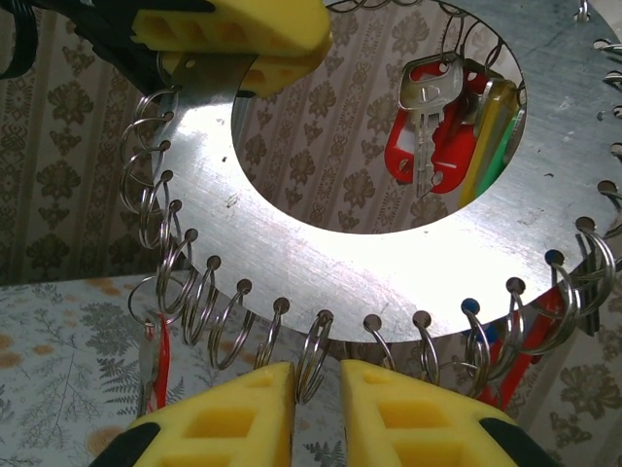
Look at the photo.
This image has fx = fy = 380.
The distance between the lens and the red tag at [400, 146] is 153 millimeters.
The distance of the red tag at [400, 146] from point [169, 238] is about 96 millimeters.
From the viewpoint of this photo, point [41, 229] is 666 millimeters away.
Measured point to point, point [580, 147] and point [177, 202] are 109 millimeters apart.
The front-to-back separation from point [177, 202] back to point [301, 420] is 390 millimeters.
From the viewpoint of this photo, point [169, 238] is 107 millimeters away.
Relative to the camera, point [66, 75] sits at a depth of 612 millimeters.
